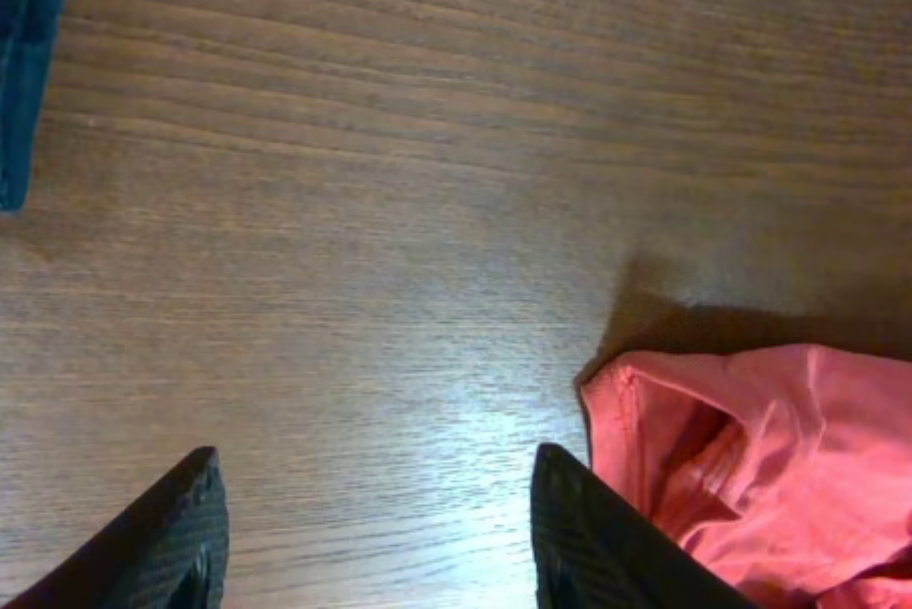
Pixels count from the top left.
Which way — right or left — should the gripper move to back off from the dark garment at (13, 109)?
Right

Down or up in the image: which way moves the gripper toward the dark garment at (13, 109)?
Up

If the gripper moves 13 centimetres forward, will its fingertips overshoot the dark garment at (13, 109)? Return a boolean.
True

